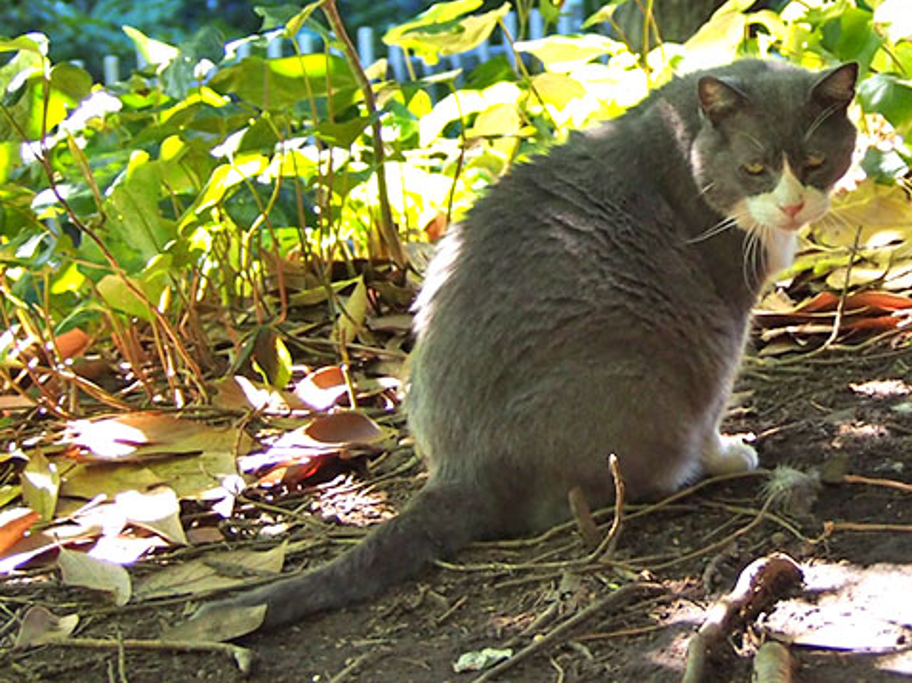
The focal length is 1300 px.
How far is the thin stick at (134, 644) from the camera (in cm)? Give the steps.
Opposite edges: (46, 641), (252, 668)
True span ≈ 36.4 cm
Apparent span = √((252 - 46)² + (668 - 641)²) = 208 px
Depth = focal length · true span / apparent span = 1300 · 36.4 / 208 = 227.5 cm
